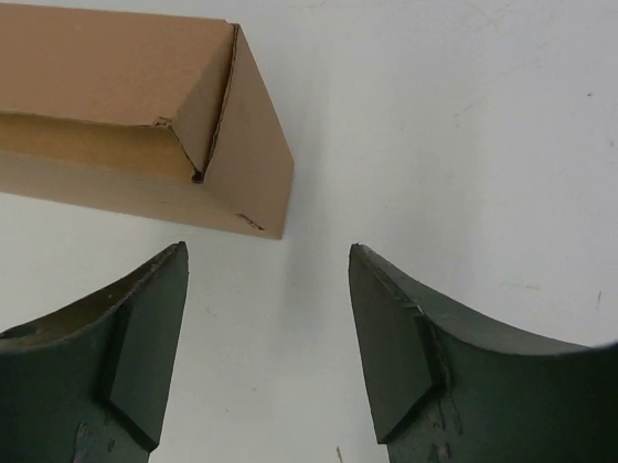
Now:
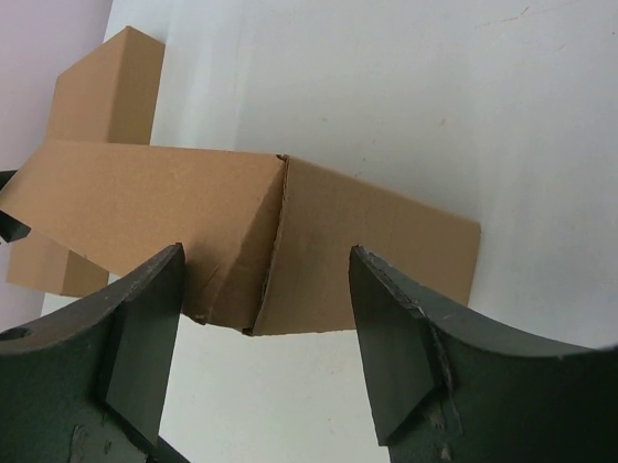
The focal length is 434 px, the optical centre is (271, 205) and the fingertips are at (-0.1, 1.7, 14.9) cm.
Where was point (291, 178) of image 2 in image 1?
[239, 43]
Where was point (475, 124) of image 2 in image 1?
[290, 82]
